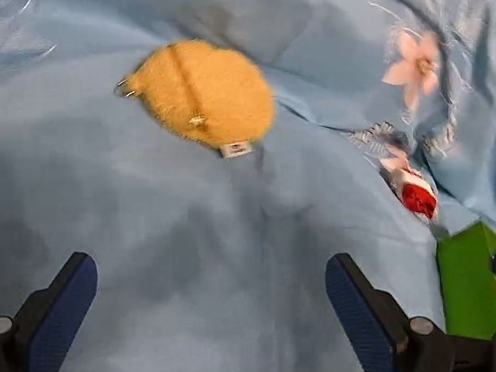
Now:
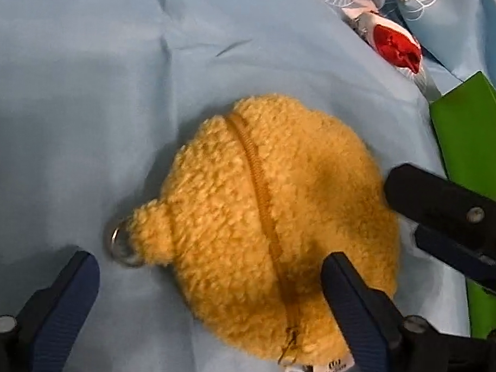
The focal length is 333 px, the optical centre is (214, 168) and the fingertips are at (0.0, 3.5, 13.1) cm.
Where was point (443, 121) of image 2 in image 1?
[446, 257]
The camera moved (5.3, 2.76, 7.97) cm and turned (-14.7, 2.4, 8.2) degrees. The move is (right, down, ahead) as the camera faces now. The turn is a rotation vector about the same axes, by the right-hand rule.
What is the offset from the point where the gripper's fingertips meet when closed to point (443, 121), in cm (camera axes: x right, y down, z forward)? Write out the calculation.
In image 1: (446, 257)
Lens distortion: too large to triangulate
Depth by eye ≈ 26.1 cm
Right of the camera ≈ 21.8 cm
Down from the camera ≈ -4.4 cm
From the fingertips = (right, down, depth) - fingertips = (21.8, -4.4, 26.1) - (0.0, 3.5, 13.1) = (21.8, -7.9, 13.0) cm
If I closed now, would that point be between the fingertips? no
